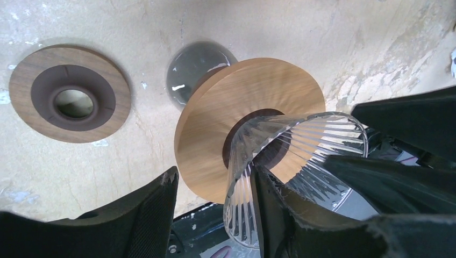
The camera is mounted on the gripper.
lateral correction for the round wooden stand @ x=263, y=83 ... Right.
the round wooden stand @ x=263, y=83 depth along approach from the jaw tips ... 3.9 cm.
